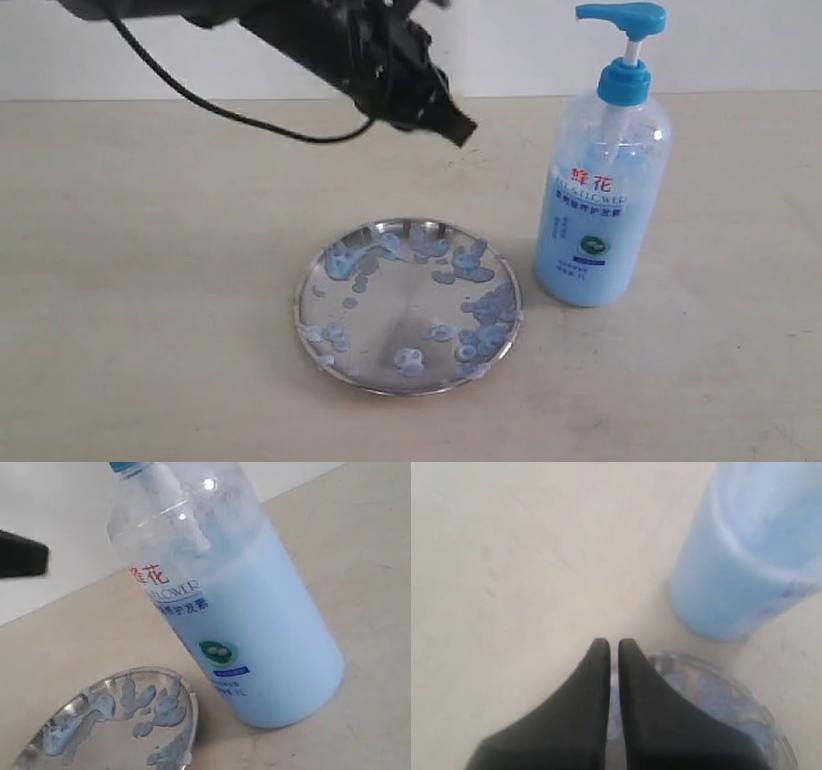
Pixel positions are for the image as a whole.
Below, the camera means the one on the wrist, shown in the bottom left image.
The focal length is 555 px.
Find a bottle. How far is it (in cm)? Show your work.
Position in the image: (244, 620)
Endpoints: (149, 598), (273, 529)
Size in the image = √((273 − 149)² + (598 − 529)²) = 142 px
Physical size ≈ 8.4 cm
Distance = focal length × physical size ÷ size in the image = 555 × 8.4 ÷ 142 = 32.8 cm
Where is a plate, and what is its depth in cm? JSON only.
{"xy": [92, 761], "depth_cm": 47.2}
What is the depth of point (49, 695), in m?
0.614
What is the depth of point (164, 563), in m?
0.311
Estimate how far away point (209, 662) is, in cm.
36.0
